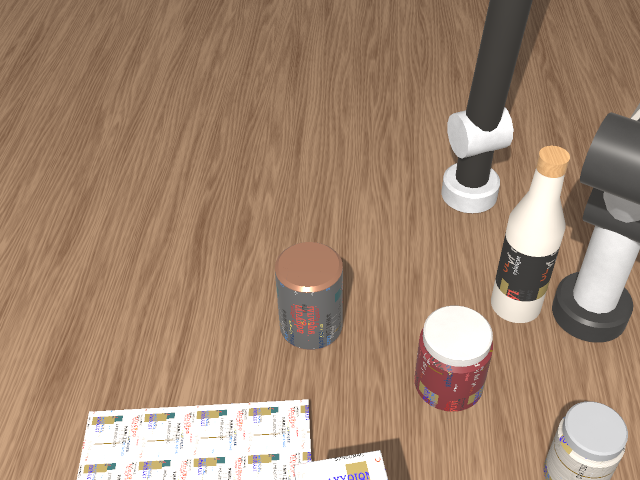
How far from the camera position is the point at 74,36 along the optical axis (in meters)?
1.374

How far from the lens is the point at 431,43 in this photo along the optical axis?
1337 mm

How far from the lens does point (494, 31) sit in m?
0.842

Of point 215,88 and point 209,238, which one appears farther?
point 215,88

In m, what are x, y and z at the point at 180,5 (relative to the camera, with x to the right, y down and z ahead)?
(-0.264, -0.445, 1.446)

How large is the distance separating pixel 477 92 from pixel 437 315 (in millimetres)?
290

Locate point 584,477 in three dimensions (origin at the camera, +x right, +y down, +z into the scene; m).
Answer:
(0.245, 0.220, 0.706)

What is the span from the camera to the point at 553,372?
33.62 inches

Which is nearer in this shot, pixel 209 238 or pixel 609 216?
pixel 609 216

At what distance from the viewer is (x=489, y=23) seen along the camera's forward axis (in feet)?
2.764

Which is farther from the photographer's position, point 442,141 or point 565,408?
point 442,141

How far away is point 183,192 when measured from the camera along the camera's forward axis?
3.528ft

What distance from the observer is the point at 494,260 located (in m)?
0.974

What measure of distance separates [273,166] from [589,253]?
47.4 centimetres

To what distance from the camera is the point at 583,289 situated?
0.859 meters

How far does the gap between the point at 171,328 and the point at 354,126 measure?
1.478ft

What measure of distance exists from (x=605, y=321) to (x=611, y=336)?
2.6cm
